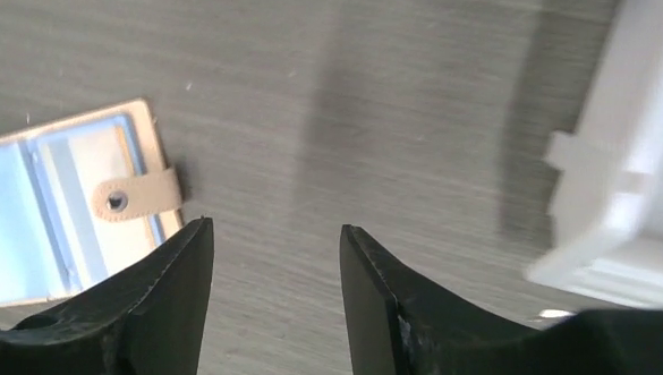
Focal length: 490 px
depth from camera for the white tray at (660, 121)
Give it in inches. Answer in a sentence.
The white tray at (660, 121) lies at roughly 6.1 in from the camera.
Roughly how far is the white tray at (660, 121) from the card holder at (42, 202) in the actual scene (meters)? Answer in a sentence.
Taking depth into account, the white tray at (660, 121) and the card holder at (42, 202) are 0.295 m apart.
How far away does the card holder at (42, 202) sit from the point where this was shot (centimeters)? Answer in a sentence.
From the lens, the card holder at (42, 202) is about 27.4 cm away.
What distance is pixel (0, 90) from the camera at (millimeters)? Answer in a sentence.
Along the camera's viewing axis, pixel (0, 90) is 267 mm out.
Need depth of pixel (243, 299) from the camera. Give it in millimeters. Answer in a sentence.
Measured from the camera, pixel (243, 299) is 276 mm away.
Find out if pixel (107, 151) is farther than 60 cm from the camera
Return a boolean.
False
